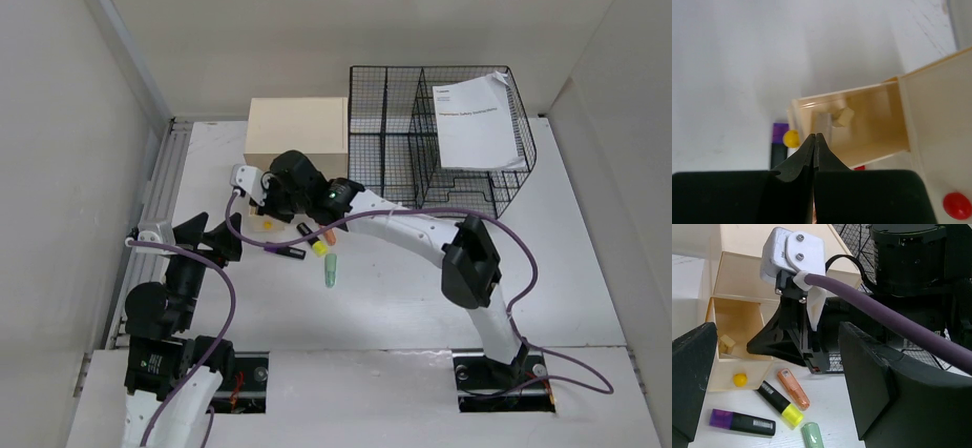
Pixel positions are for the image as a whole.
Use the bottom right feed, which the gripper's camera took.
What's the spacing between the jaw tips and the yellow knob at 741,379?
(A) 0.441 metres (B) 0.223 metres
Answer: B
